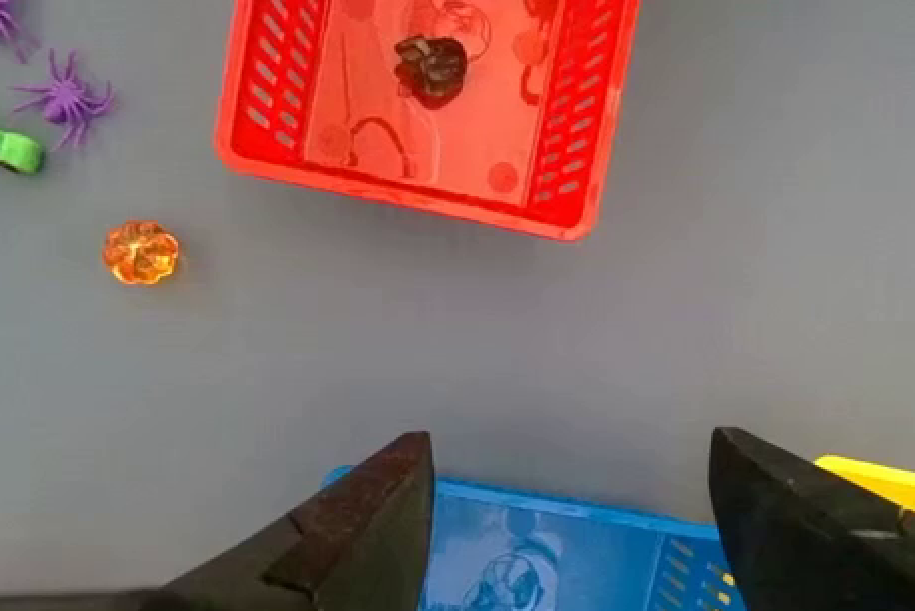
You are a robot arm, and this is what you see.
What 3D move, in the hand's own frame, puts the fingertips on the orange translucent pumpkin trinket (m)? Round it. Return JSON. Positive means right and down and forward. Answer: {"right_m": -0.14, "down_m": -0.01, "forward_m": 0.12}
